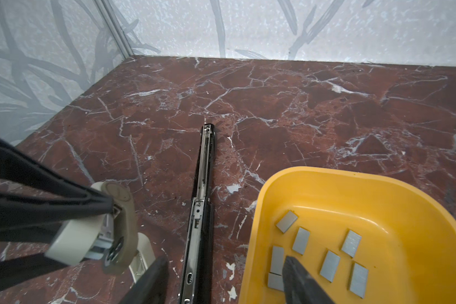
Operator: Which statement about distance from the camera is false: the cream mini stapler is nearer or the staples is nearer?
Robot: The staples is nearer
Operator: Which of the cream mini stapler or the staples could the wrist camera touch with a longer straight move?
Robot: The staples
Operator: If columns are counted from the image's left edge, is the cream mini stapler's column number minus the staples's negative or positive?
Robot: Negative
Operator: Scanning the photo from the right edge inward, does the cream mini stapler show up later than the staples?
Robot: Yes
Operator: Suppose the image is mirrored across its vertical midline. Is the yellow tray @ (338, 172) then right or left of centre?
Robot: Left
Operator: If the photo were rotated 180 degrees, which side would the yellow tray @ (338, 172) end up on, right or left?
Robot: Left
